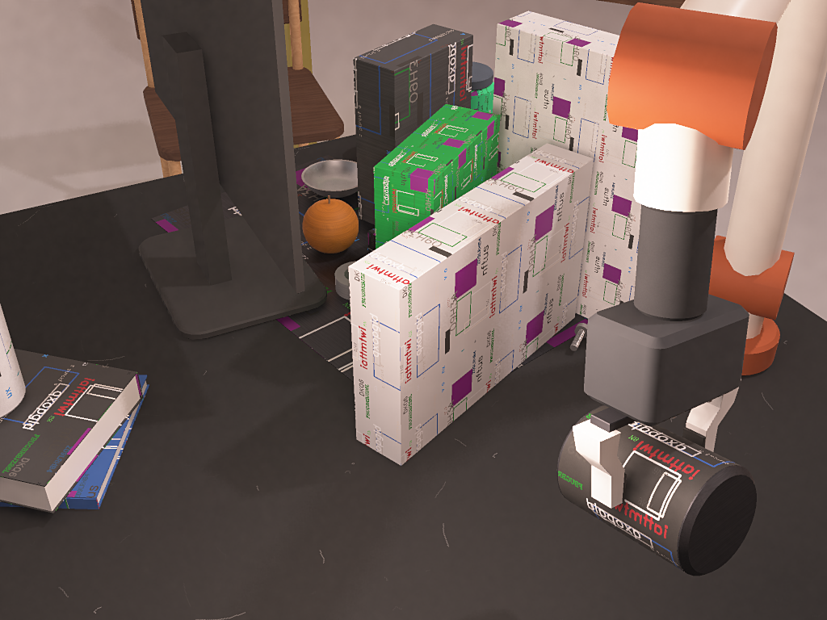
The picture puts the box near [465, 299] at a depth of 852 millimeters.
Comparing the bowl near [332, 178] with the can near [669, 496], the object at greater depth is the bowl.
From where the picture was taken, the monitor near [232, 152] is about 947 millimeters away.
